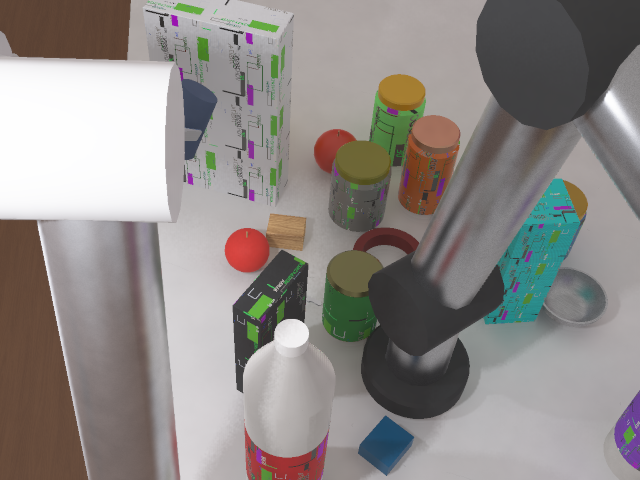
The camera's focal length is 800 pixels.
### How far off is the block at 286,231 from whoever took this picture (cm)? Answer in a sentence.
The camera is 114.3 centimetres from the block at 286,231.

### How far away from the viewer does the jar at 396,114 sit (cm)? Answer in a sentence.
It's 119.5 centimetres away.

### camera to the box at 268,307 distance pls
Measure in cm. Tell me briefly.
Somewhere near 87.2 centimetres.

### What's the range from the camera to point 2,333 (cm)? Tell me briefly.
Close to 201.1 centimetres.

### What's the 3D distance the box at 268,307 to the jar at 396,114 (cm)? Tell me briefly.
Somewhere around 44.8 centimetres.

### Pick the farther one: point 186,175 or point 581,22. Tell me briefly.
Farther: point 186,175

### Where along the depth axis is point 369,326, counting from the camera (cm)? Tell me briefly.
About 105.0 centimetres.

